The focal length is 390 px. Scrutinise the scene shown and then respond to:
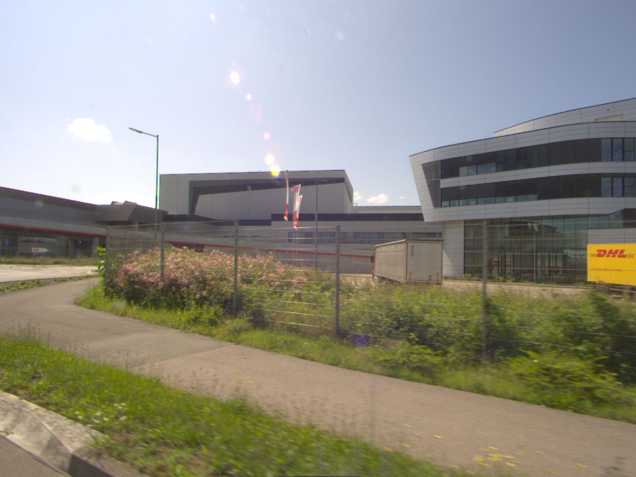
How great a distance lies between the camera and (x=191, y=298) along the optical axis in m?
9.03

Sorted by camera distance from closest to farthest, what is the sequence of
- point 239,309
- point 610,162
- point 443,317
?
1. point 443,317
2. point 239,309
3. point 610,162

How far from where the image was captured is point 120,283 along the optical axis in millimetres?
10563

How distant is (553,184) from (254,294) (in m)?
50.9

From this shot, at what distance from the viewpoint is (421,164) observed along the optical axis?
6079 centimetres

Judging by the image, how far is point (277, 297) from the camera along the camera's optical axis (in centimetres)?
934

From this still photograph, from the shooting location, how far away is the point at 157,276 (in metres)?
10.0

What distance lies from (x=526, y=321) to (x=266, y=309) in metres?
4.87

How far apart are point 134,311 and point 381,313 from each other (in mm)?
5929

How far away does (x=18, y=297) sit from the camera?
11.5 metres

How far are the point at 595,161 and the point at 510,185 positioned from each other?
30.7ft

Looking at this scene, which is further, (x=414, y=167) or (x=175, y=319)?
(x=414, y=167)

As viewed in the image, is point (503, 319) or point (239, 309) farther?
point (239, 309)

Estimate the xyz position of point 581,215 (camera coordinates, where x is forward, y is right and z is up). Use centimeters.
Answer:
(4694, 3150, 264)

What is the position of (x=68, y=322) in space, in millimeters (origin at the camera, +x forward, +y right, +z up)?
(7901, -5100, -1655)

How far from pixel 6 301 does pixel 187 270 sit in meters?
5.53

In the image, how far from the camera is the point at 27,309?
9436 millimetres

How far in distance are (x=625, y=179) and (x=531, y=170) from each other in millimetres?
9843

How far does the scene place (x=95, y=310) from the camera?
9430 millimetres

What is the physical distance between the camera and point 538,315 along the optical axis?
6171mm

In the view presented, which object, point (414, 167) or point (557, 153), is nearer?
point (557, 153)

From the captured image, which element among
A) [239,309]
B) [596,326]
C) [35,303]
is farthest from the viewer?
[35,303]

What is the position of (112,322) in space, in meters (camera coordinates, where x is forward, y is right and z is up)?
(8.04, -4.27, -1.69)
